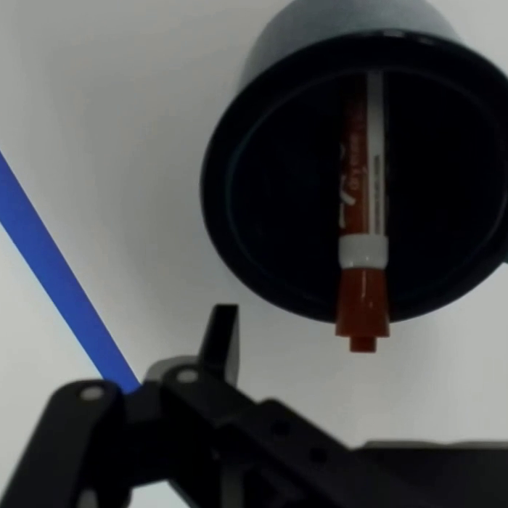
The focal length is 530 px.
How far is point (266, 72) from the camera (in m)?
0.137
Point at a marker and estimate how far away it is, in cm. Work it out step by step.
Location: (362, 324)
Edge pixels: (339, 212), (386, 212)
Size in pixels = 386 - 339 = 47 px
True size: about 1.5 cm
Distance from the camera = focal length * true size / size in pixels = 530 * 1.5 / 47 = 16.9 cm
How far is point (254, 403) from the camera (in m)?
0.099
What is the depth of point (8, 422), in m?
0.407
